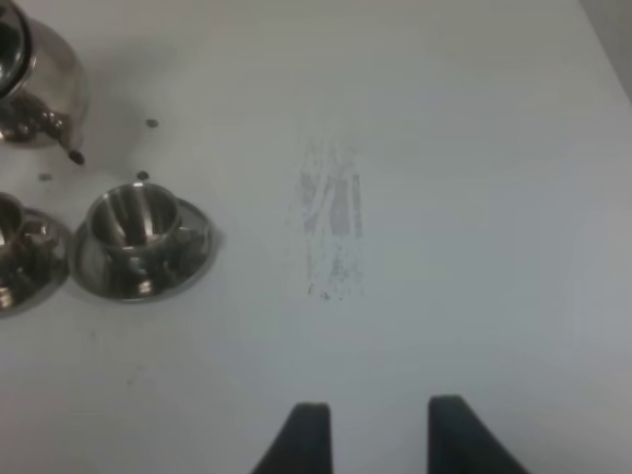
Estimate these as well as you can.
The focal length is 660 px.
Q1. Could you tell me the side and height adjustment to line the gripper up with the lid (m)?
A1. left 0.185 / up 0.051

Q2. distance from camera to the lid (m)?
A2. 0.364

